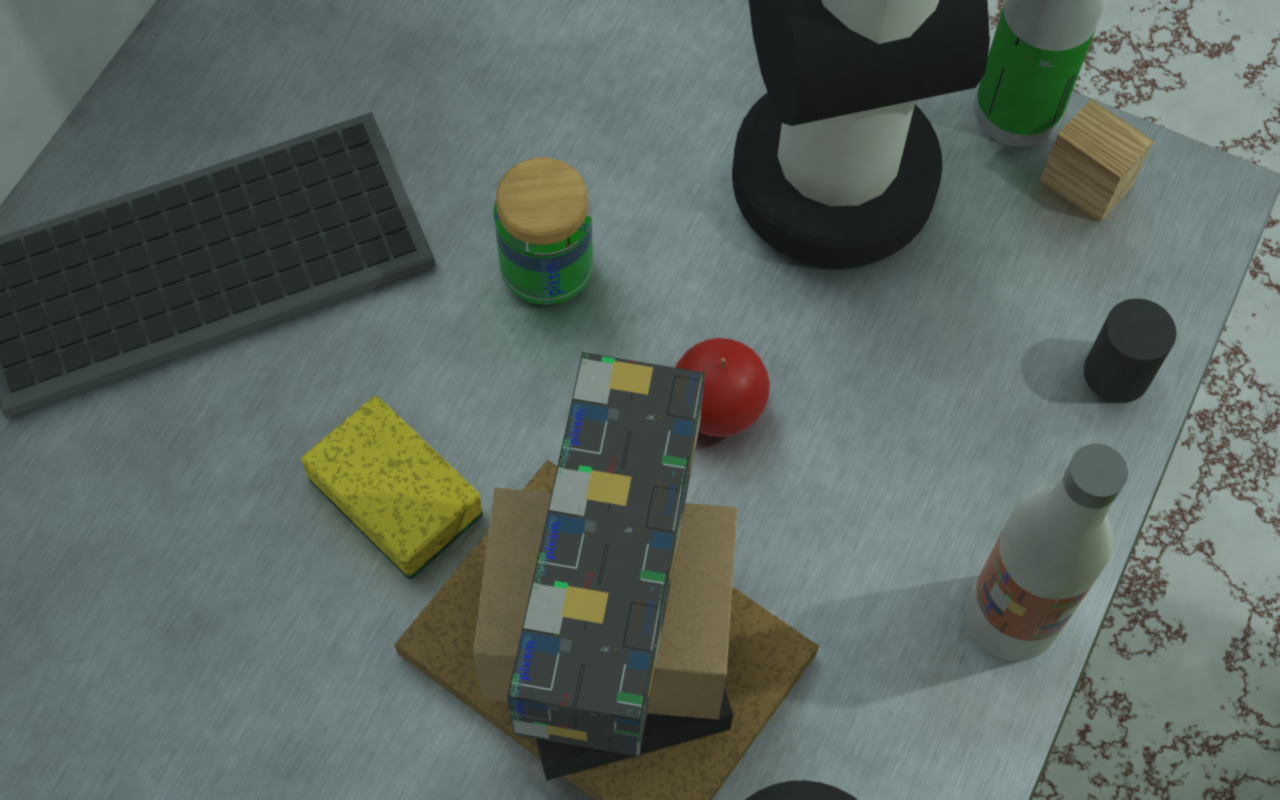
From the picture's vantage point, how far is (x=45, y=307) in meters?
1.234

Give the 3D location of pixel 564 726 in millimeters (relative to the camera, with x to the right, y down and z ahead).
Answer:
(-39, 168, 948)

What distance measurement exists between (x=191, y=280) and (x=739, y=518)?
1.321 ft

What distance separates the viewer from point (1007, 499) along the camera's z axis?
3.926 feet

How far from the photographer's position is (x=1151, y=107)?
7.285ft

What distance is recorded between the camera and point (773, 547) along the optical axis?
1.180m

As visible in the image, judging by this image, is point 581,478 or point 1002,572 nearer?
point 581,478

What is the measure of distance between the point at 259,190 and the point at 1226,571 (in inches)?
46.19

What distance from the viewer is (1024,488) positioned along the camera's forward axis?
120.0 centimetres

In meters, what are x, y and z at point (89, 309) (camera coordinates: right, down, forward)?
(-0.368, -0.061, 1.231)

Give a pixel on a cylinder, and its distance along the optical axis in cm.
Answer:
(1129, 350), 117.3 cm

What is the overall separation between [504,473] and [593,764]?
21.1 cm

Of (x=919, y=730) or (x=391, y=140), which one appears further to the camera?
(x=391, y=140)

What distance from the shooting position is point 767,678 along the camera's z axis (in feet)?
3.678

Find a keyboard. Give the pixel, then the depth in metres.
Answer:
[201, 261], 1.248 metres

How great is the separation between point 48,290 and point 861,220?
550 mm

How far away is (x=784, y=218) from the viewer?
1246mm

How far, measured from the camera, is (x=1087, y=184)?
126.7cm

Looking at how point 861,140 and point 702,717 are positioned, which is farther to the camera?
point 861,140
